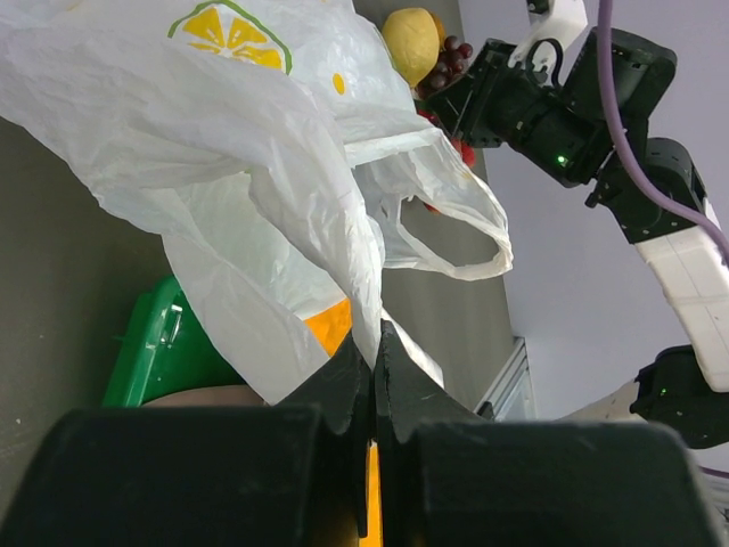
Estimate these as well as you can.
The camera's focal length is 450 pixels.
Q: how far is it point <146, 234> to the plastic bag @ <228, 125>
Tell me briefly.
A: approx 0.251 metres
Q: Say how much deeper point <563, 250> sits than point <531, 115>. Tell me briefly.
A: by 0.433 metres
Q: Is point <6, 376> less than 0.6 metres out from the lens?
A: Yes.
